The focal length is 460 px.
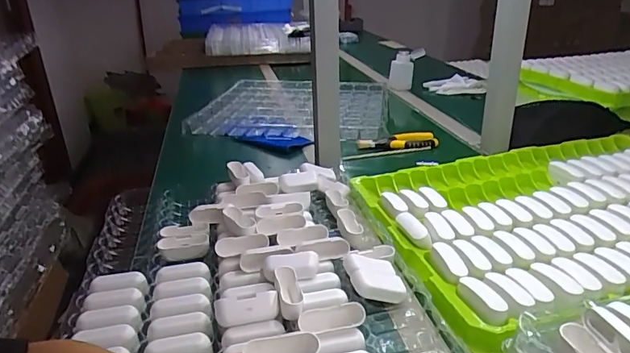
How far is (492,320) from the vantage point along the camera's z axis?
0.461 metres

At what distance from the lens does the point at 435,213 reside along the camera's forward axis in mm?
644

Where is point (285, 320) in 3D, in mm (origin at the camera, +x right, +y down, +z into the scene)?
(-31, 148, 472)

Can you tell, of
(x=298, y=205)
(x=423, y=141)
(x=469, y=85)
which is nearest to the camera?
(x=298, y=205)

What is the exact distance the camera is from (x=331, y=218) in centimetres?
70.4

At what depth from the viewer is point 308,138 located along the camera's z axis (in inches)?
40.05

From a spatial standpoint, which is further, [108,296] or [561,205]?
[561,205]

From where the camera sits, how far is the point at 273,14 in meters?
2.331

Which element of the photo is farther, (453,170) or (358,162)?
(358,162)

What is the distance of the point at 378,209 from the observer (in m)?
0.694

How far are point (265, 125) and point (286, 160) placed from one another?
0.439 ft

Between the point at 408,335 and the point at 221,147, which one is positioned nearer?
the point at 408,335

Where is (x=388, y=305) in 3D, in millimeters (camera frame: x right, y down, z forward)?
(82, 144, 513)

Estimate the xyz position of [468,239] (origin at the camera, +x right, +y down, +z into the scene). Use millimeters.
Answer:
(196, 81, 586)

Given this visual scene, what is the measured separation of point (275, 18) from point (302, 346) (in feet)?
7.212

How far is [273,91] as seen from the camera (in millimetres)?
1363

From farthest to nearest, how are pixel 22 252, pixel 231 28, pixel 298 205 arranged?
pixel 231 28 > pixel 22 252 > pixel 298 205

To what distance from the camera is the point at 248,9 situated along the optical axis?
7.387ft

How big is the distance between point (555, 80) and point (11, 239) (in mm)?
1305

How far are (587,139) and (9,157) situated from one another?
1.180 meters

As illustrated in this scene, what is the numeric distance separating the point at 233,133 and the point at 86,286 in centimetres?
58.2

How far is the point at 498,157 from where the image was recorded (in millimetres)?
829

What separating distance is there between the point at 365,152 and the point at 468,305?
20.54 inches
